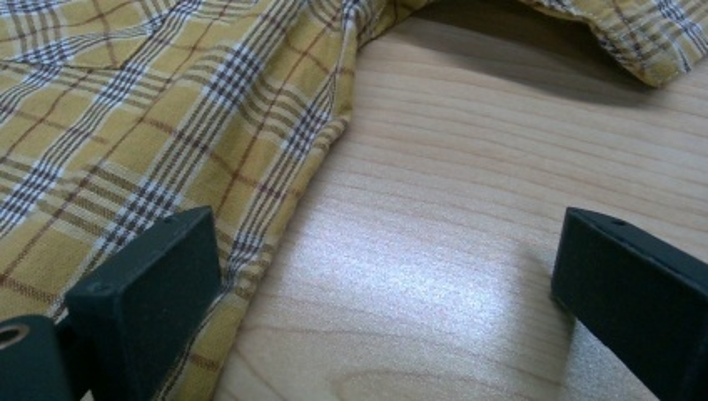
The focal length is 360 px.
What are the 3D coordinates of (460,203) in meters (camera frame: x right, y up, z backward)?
(0.033, -0.001, -0.113)

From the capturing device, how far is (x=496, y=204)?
0.369ft

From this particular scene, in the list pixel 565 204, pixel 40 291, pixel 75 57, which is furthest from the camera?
pixel 75 57

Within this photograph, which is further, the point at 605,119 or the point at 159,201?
the point at 605,119

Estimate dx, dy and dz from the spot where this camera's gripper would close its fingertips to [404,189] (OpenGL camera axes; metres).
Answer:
(0.007, 0.010, -0.002)

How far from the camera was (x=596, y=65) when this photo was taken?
13.7cm

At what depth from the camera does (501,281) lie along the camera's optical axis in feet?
0.335

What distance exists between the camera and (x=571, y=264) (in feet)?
0.269

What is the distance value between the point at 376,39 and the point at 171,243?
11.3cm

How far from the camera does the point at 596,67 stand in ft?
0.450

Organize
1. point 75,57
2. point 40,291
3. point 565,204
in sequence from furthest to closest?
point 75,57
point 565,204
point 40,291

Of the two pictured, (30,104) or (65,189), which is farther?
(30,104)

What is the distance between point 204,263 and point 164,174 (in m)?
0.039

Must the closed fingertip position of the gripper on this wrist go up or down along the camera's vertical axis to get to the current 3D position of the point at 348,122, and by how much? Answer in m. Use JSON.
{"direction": "up", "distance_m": 0.032}

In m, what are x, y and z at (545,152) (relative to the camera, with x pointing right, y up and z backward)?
(0.064, 0.016, -0.121)

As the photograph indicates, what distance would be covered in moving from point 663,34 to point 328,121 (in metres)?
0.115

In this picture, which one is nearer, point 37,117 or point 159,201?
point 159,201

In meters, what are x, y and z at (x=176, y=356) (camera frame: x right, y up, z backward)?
(-0.032, -0.028, -0.065)

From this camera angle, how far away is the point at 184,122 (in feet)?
0.338

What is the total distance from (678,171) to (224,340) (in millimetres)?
148

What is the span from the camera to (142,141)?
101 millimetres

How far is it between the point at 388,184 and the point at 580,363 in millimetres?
70

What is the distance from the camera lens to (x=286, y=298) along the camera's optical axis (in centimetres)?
10.0

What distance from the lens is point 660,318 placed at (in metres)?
0.064

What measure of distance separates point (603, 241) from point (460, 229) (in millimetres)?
40

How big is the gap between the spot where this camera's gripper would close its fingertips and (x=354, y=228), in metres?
0.009

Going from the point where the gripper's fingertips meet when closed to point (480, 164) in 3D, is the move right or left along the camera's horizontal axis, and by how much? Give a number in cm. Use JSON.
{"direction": "right", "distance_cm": 3.3}
